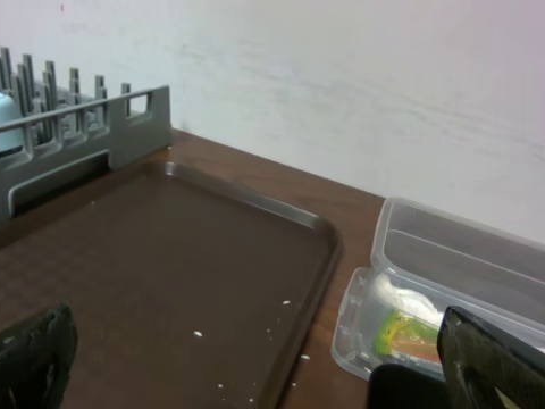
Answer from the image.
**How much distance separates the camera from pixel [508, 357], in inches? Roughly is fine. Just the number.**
3

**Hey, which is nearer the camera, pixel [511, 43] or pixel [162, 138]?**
pixel [511, 43]

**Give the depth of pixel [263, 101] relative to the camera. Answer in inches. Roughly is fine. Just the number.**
24

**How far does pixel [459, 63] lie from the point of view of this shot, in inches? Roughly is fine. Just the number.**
20

